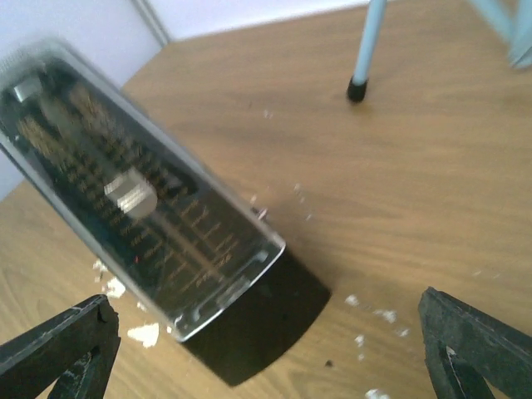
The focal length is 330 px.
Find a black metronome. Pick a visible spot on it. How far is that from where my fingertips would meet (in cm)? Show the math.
Where the fingertips would meet: pixel (268, 312), depth ≈ 9.6 cm
Black metronome: pixel (184, 243), depth ≈ 17.5 cm
Forward = object depth - fingertip depth = 17.5 - 9.6 = 7.9 cm
Right of the fingertips ≈ -4.5 cm
Down from the fingertips ≈ -1.0 cm
Total distance = √(forward² + right² + down²) = √(7.9² + (-4.5)² + (-1.0)²) = 9.1 cm
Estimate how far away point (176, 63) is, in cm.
66.1
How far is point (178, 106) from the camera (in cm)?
52.0
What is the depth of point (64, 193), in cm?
16.9
